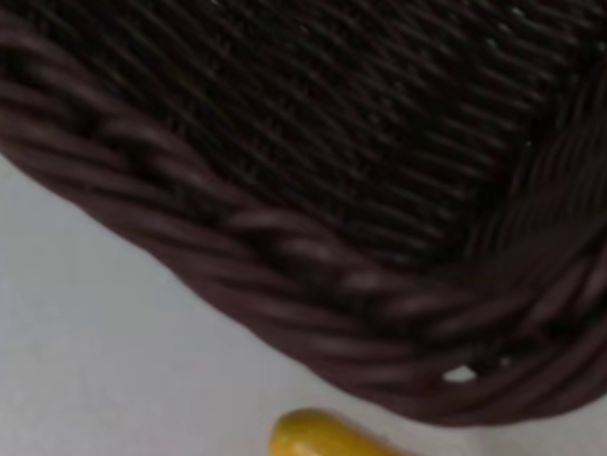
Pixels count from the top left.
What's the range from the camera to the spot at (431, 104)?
It's roughly 30.7 cm from the lens.
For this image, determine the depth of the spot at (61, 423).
That's 27.2 cm.
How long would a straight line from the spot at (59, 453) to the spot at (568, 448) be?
I'd say 15.5 cm.
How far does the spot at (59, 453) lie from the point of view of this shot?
About 26.9 cm from the camera.
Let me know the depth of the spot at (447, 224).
Estimated at 29.3 cm.
